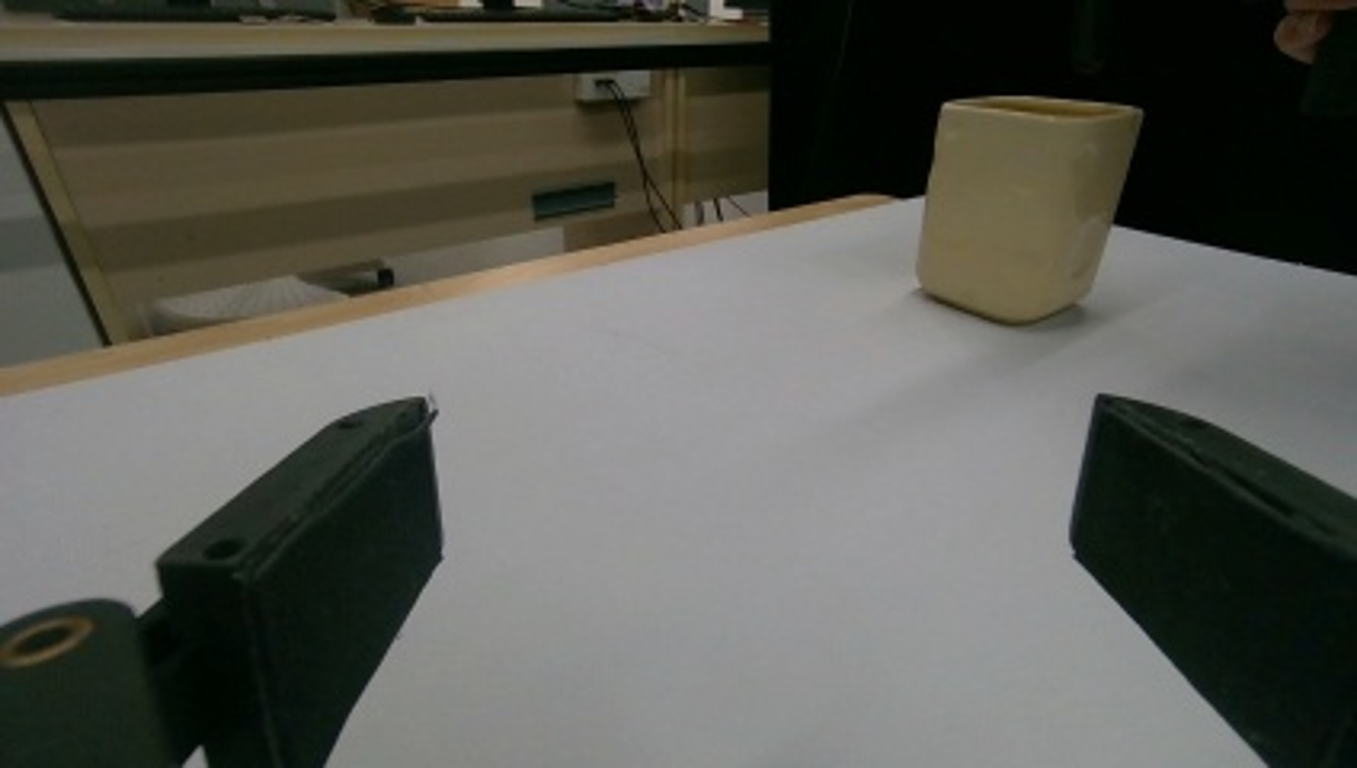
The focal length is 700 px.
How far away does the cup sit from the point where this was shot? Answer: 34.9 centimetres.
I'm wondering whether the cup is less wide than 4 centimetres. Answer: No.
